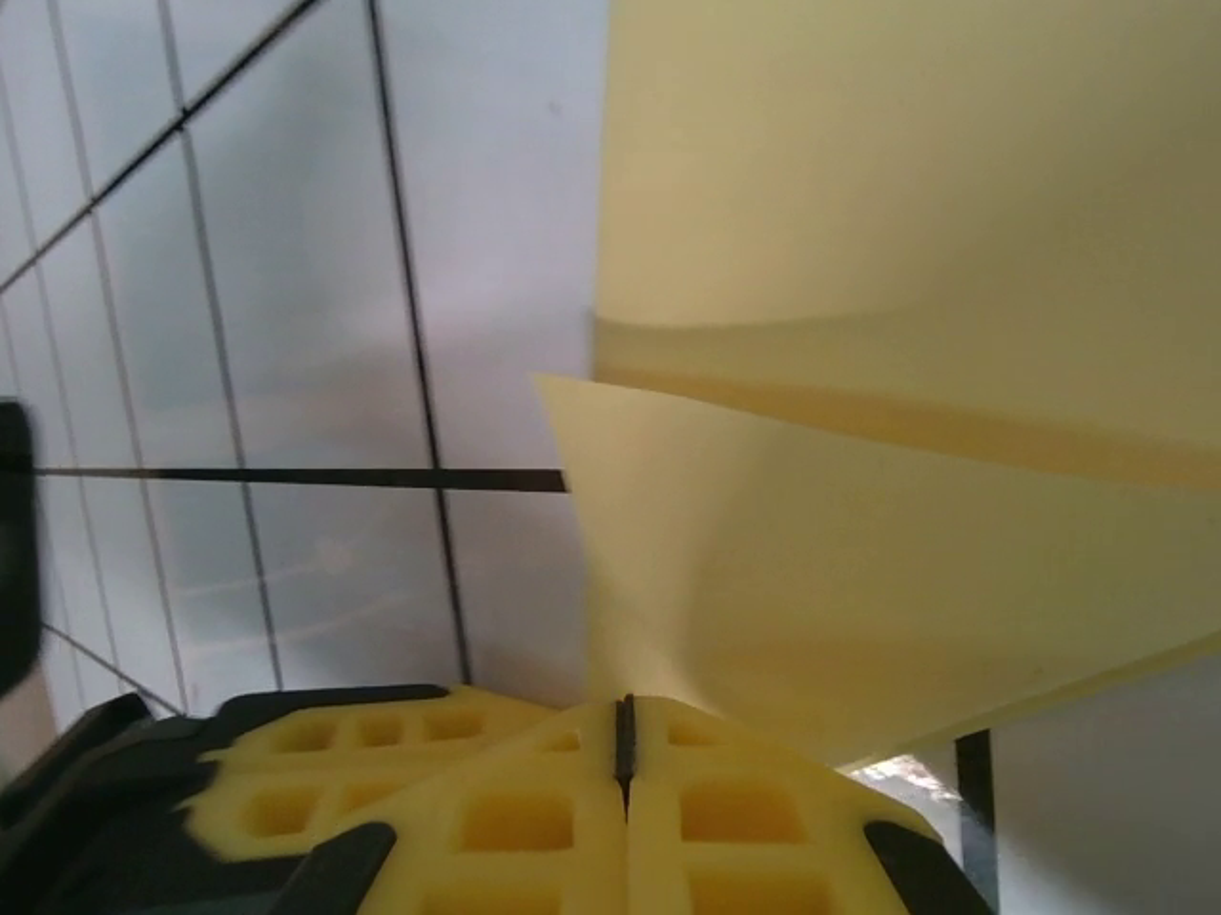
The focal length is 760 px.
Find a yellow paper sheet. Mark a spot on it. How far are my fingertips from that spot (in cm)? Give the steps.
Where the fingertips would meet: at (626, 743), depth ≈ 9.3 cm
Yellow paper sheet: at (849, 595), depth ≈ 9.3 cm
Forward = object depth - fingertip depth = 9.3 - 9.3 = 0.0 cm
Right of the fingertips ≈ 2.7 cm
Down from the fingertips ≈ -1.8 cm
Straight-line distance = √(forward² + right² + down²) = √(0.0² + 2.7² + (-1.8)²) = 3.2 cm
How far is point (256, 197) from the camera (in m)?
0.185
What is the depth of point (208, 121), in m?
0.196
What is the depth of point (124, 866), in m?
0.092
